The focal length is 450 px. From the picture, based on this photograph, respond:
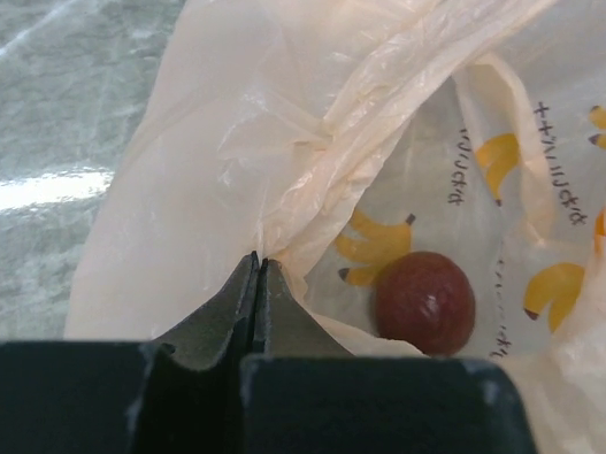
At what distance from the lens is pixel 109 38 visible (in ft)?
0.797

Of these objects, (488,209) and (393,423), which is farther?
(488,209)

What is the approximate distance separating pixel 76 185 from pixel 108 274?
51 millimetres

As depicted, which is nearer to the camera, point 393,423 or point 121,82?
point 393,423

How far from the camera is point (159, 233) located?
0.736 feet

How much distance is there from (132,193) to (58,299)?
68 mm

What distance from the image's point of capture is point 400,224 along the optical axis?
0.269 metres

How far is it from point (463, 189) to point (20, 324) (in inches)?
9.88

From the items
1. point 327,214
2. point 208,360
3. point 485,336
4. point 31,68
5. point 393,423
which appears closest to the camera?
point 393,423

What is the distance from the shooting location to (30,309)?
0.225 meters

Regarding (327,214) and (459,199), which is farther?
(459,199)

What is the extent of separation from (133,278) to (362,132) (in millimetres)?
139

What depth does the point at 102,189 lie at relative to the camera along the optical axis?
0.784 feet

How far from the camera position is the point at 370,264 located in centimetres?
27.5

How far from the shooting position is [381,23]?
8.17 inches

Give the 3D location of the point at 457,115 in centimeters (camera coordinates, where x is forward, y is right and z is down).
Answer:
(24.7, 8.4, -6.1)

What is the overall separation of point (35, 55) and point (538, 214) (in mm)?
286

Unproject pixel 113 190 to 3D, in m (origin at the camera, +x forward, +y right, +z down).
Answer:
(0.238, -0.103, -0.020)

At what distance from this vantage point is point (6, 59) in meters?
0.226

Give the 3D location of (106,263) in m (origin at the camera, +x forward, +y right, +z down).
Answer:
(0.232, -0.103, 0.019)

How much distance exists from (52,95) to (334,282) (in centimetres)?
19.1

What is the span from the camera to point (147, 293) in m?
0.226

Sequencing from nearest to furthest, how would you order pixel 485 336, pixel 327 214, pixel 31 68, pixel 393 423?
1. pixel 393 423
2. pixel 327 214
3. pixel 31 68
4. pixel 485 336
